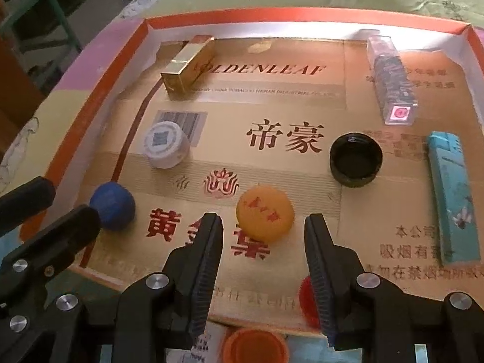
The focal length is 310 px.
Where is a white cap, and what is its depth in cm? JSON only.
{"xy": [165, 144], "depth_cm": 18.7}
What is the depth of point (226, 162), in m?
0.19
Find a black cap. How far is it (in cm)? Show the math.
Position in the image: (357, 160)
Opposite edges: (329, 160), (382, 160)
Size in pixels = 382 - 329 = 53 px
True size ≈ 3.0 cm
Distance from the camera = focal length × true size / size in pixels = 310 × 3.0 / 53 = 17.5 cm
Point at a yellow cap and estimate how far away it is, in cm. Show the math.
Position in the image: (265, 211)
Opposite edges: (249, 189), (281, 238)
Size in pixels = √((281 - 249)² + (238 - 189)²) = 59 px
True size ≈ 3.1 cm
Distance from the camera = focal length × true size / size in pixels = 310 × 3.1 / 59 = 16.3 cm
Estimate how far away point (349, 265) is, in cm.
8.8
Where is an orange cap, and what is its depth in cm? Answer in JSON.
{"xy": [255, 355], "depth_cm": 11.9}
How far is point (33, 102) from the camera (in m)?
0.27
